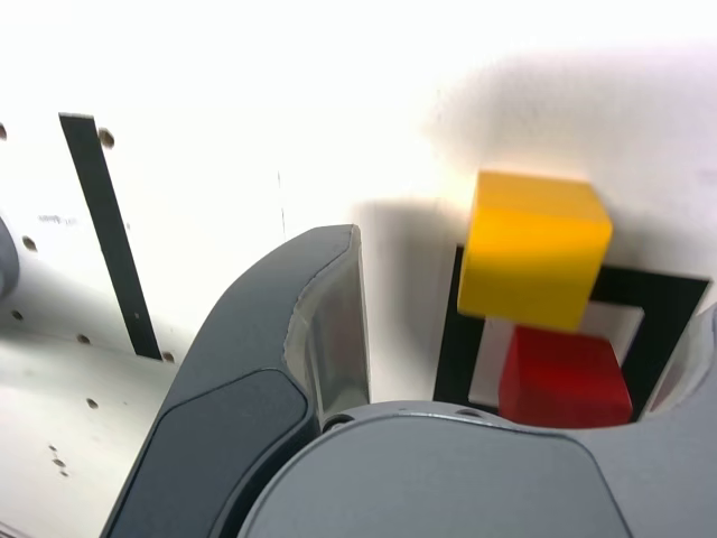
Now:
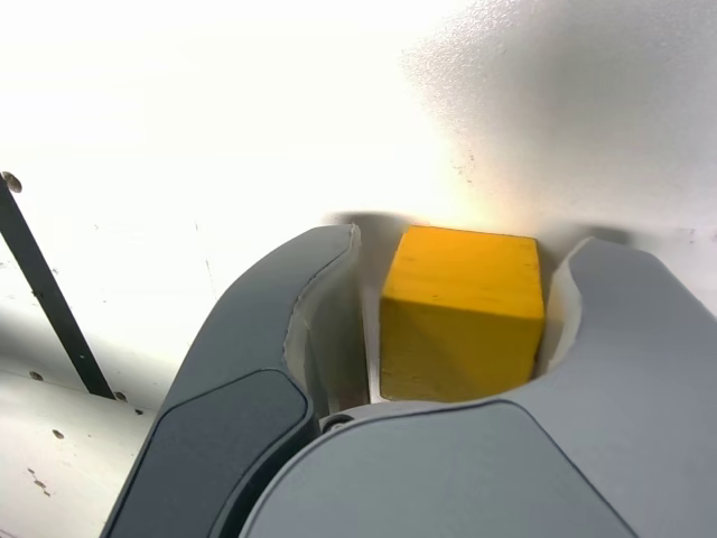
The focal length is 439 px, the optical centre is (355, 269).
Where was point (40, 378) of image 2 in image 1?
[87, 341]
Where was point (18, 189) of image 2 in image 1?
[110, 145]
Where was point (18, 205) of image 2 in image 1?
[106, 162]
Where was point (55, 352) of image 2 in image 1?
[109, 312]
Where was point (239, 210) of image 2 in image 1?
[321, 160]
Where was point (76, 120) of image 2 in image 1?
[182, 79]
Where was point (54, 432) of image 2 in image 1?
[88, 401]
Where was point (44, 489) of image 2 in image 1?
[62, 469]
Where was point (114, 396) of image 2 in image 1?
[162, 357]
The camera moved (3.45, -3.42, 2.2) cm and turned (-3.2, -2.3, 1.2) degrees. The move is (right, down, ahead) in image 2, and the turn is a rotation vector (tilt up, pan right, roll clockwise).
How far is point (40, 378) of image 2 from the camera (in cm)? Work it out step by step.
In image 1: (87, 341)
Lens distortion: small
Corrected for the turn = (87, 341) rotated by (3.2, 2.3, -1.2) degrees = (114, 320)
Disparity in x = 114 - 40 = 74 px
Pixels from centre = 114 - 355 = -241 px
Depth = (focal length × move right - pixels from centre × move ahead) / disparity = (439 × 3.45 - (-241) × 2.2) / 74 = (1514.55 - (-530.2)) / 74 = 2044.75 / 74 = 27.6 cm
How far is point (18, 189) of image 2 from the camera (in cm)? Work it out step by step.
In image 1: (110, 145)
Lens distortion: small
Corrected for the turn = (110, 145) rotated by (3.2, 2.3, -1.2) degrees = (126, 126)
Disparity in x = 126 - 18 = 108 px
Pixels from centre = 126 - 355 = -229 px
Depth = (focal length × move right - pixels from centre × move ahead) / disparity = (439 × 3.45 - (-229) × 2.2) / 108 = (1514.55 - (-503.8)) / 108 = 2018.35 / 108 = 18.7 cm
